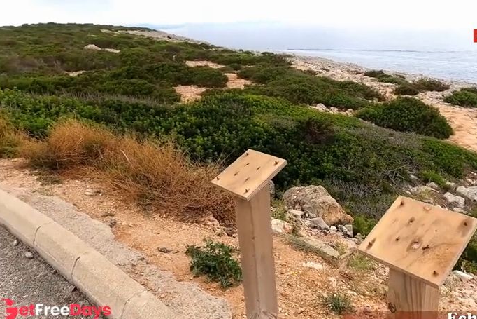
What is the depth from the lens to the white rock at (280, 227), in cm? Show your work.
Edge pixels: (271, 226), (292, 226)
Actual size parallel to the image plane ≈ 21.9 cm
Apparent size = 292 - 271 = 21 px
Focal length ≈ 430 px
Depth = focal length * actual size / apparent size = 430 * 21.9 / 21 = 448.4 cm
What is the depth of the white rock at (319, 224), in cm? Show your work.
Edge pixels: (308, 220), (329, 226)
Actual size parallel to the image plane ≈ 25.8 cm
Apparent size = sqrt((329 - 308)^2 + (226 - 220)^2) = 22 px
Depth = focal length * actual size / apparent size = 430 * 25.8 / 22 = 504.3 cm
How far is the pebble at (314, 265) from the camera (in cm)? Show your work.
Edge pixels: (303, 263), (323, 269)
Actual size parallel to the image plane ≈ 18.0 cm
Apparent size = sqrt((323 - 303)^2 + (269 - 263)^2) = 21 px
Depth = focal length * actual size / apparent size = 430 * 18.0 / 21 = 368.6 cm
